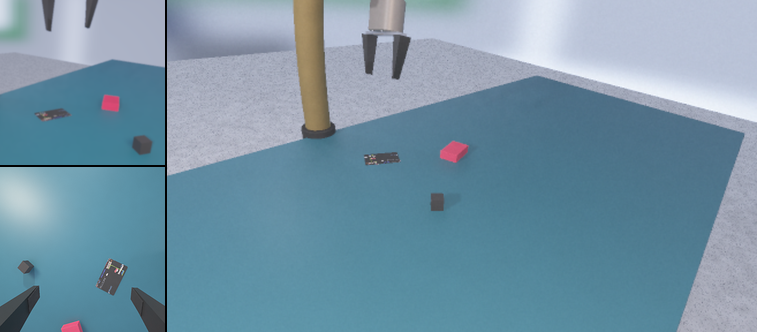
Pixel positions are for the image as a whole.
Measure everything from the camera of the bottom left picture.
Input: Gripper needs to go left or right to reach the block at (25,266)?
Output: left
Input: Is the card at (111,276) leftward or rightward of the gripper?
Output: right
